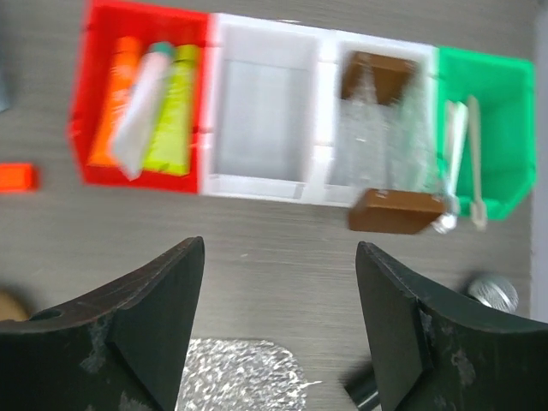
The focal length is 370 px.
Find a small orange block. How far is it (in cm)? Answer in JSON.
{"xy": [11, 177], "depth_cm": 37.8}
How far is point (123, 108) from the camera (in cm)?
38.1
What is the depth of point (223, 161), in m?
0.435
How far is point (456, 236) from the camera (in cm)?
47.1
